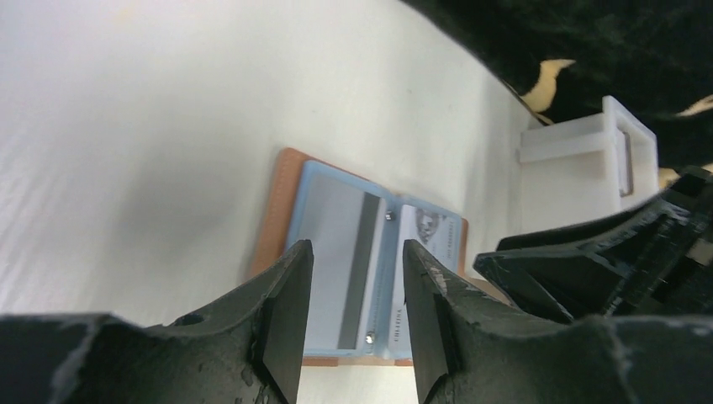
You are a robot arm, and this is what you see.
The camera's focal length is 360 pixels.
Does the point at <586, 112> lie beyond 200 millimetres of the camera? Answer: Yes.
How much is the distance from the point at <282, 281> to the point at <66, 159>? [mm] Answer: 99 millimetres.
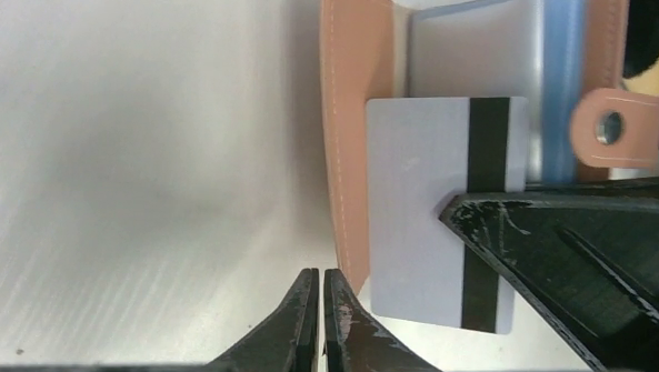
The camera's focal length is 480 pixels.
Does the point at <163, 320> lie beyond 90 millimetres of the camera? Answer: Yes.
How much is the distance from the point at <485, 205> to the grey-silver striped card at <416, 207>? [mm] Answer: 24 millimetres.
